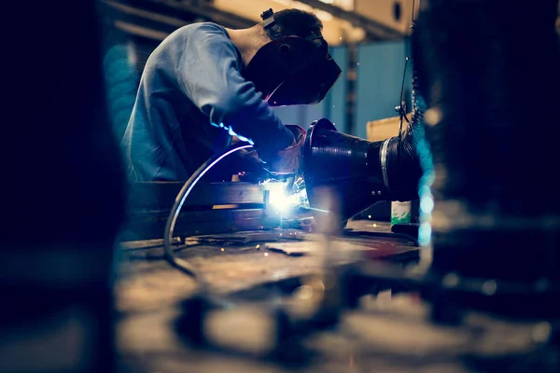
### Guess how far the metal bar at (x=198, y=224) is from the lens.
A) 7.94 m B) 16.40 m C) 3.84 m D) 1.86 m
D)

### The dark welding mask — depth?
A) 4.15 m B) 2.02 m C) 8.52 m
B)

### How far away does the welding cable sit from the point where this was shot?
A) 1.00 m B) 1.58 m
B)

